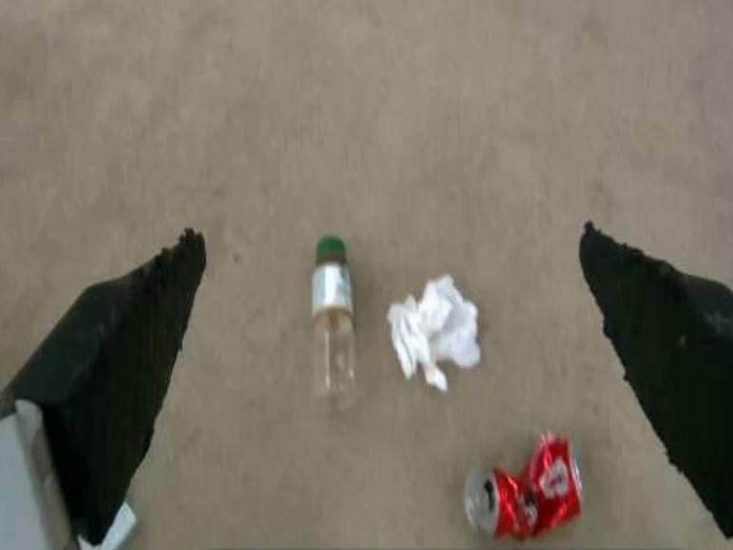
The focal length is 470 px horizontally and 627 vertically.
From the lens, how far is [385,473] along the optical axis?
535 mm

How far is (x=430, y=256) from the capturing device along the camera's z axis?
0.656 meters

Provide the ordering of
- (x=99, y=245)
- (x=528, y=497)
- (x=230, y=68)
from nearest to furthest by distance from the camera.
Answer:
(x=528, y=497), (x=99, y=245), (x=230, y=68)

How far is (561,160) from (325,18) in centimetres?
47.9

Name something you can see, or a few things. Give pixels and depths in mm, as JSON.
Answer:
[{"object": "bottle", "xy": [334, 325], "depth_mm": 563}]

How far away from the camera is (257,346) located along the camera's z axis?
0.595 m

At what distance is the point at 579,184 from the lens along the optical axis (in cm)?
70.9

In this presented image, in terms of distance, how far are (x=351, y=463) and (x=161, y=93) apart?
58.3 centimetres

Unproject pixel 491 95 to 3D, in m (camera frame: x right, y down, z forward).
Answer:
(0.216, -0.233, 0.794)

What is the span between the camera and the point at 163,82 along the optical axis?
31.59 inches

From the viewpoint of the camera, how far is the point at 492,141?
749 mm

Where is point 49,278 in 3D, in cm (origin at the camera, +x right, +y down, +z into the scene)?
(-44.0, 0.3, 63.4)

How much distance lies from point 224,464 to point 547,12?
832 mm

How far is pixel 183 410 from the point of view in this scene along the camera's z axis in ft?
1.836

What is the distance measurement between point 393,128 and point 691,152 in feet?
1.553

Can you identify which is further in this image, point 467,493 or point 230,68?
point 230,68

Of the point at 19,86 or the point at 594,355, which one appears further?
the point at 19,86

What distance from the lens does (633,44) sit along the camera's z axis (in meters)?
0.849
